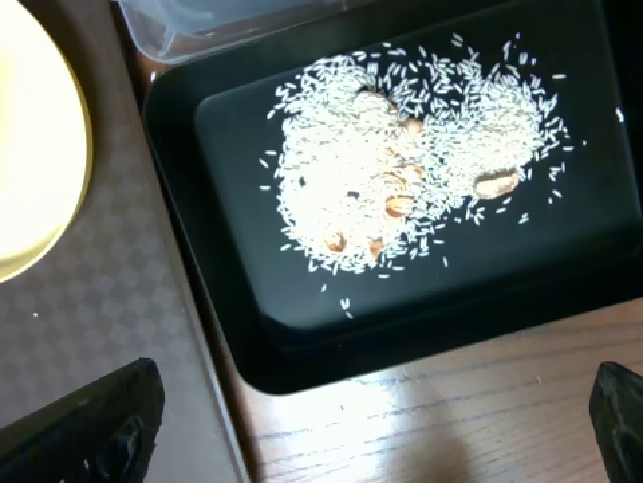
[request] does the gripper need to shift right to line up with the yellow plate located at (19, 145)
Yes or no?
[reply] No
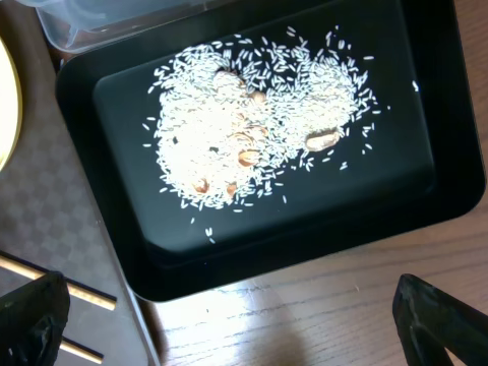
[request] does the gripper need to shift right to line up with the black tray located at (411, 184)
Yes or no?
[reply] Yes
